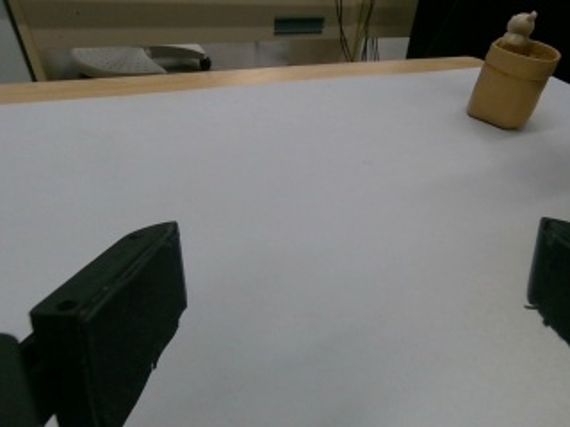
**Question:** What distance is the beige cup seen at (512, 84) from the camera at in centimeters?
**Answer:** 36.9 cm

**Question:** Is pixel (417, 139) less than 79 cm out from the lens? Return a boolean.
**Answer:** true

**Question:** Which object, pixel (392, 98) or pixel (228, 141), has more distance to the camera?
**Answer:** pixel (392, 98)

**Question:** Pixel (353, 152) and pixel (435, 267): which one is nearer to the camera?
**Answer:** pixel (435, 267)

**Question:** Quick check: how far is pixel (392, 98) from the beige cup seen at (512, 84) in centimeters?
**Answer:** 12.4 cm

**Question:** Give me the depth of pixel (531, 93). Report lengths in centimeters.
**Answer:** 37.1 cm

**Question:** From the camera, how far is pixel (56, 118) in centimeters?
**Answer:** 34.0 cm

